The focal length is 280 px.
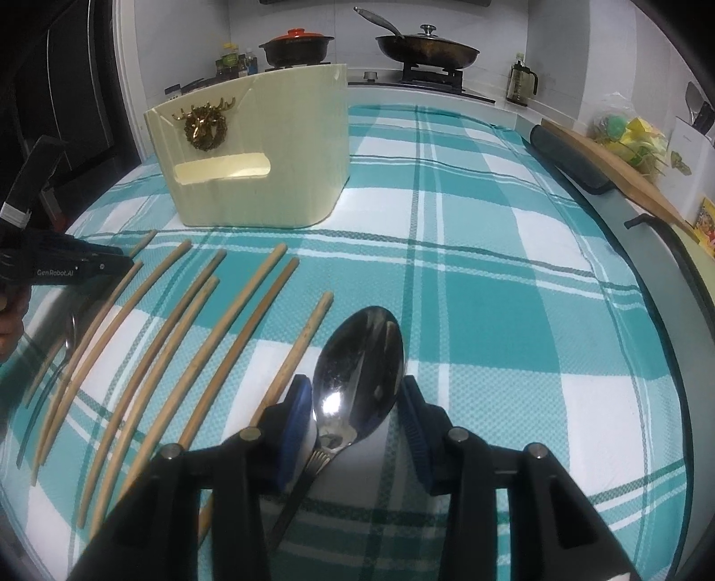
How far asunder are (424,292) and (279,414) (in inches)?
4.50

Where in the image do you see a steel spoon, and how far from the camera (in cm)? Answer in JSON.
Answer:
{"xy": [358, 376], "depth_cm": 9.9}

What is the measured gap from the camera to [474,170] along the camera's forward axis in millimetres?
284

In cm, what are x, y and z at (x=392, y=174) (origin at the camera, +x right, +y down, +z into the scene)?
(4.2, -14.4, 26.7)

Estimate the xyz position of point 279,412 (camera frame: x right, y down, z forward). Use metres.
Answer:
(-0.026, 0.036, 0.088)

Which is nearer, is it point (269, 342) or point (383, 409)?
point (383, 409)

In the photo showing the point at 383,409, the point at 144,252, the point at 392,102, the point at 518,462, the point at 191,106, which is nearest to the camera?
the point at 518,462

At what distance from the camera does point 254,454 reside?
2.66 inches

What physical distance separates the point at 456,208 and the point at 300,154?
0.144 metres

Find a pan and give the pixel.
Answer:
(425, 49)

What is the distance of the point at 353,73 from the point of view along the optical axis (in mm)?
808

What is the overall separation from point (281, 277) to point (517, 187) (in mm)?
288

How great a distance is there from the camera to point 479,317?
0.500ft

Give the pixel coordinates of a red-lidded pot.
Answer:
(297, 45)

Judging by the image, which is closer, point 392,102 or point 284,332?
point 284,332

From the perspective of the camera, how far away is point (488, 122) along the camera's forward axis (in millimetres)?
466

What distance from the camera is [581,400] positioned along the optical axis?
0.112 metres

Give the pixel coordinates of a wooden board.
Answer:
(626, 179)

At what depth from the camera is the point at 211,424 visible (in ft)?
0.379

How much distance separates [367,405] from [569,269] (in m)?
0.207

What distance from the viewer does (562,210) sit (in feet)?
0.799
